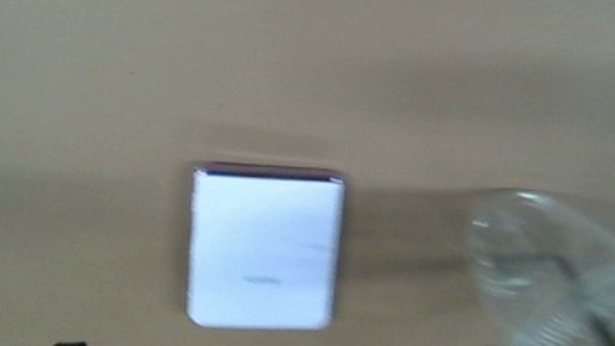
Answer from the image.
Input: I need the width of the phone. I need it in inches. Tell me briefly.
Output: 3.0 inches wide.
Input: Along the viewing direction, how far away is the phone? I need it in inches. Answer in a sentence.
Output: That's 13.8 inches.
